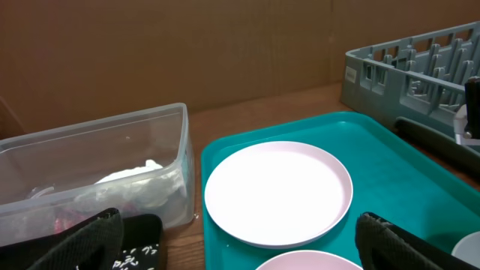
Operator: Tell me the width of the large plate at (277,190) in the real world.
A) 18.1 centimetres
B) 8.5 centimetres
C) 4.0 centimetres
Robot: A) 18.1 centimetres
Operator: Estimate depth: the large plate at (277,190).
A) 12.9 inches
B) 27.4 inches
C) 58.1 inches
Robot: A) 12.9 inches
